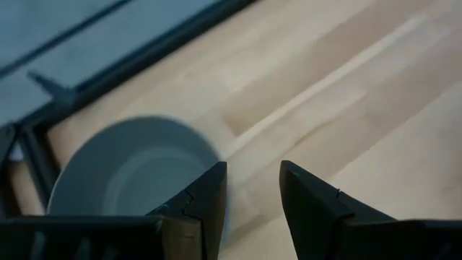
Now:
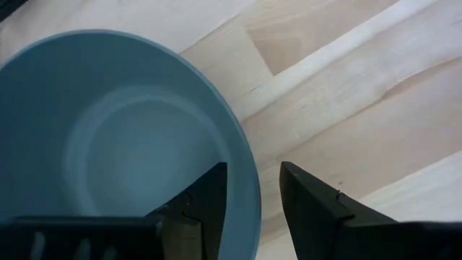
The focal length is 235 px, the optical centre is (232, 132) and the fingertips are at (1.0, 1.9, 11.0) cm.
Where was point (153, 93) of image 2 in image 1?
[165, 152]
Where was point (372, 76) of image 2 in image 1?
[288, 133]
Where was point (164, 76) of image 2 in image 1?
[174, 140]
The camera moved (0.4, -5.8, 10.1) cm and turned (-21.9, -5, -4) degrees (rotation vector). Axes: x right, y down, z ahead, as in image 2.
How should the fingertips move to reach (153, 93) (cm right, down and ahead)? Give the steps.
Same point in image 1: (165, 152)
Lens distortion: small
With the camera's turn undone = (165, 152) rotated by (21.9, 5, 4) degrees = (186, 56)
Parallax in y = 56 - 93 = -37 px
Pixels from centre = 56 - 132 = -76 px
Depth = (focal length · move down - pixels from centre · move ahead) / parallax = (235 · (-5.8) - (-76) · 10.1) / (-37) = (-1363 - (-767.6)) / (-37) = -595.4 / (-37) = 16.1 cm
Right of the camera = (x - centre x) · depth / focal length = (153 - 232) · 16.1 / 235 = -5.4 cm
Down from the camera = (y - centre y) · depth / focal length = (93 - 132) · 16.1 / 235 = -2.7 cm
Offset = (right, down, depth) - fingertips = (-5.4, -2.7, 16.1) - (1.0, 1.9, 11.0) = (-6.4, -4.6, 5.1) cm
Between the fingers? no
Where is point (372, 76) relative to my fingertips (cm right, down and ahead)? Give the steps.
Same point in image 1: (288, 133)
Lens distortion: small
With the camera's turn undone = (288, 133) rotated by (21.9, 5, 4) degrees = (319, 43)
Parallax in x = 319 - 372 = -53 px
Pixels from centre = 319 - 232 = 87 px
Depth = (focal length · move right - pixels from centre · move ahead) / parallax = (235 · 0.4 - 87 · 10.1) / (-53) = (94 - 878.7) / (-53) = -784.7 / (-53) = 14.8 cm
Right of the camera = (x - centre x) · depth / focal length = (372 - 232) · 14.8 / 235 = 8.8 cm
Down from the camera = (y - centre y) · depth / focal length = (76 - 132) · 14.8 / 235 = -3.5 cm
Offset = (right, down, depth) - fingertips = (8.8, -3.5, 14.8) - (1.0, 1.9, 11.0) = (7.8, -5.4, 3.8) cm
Between the fingers? no
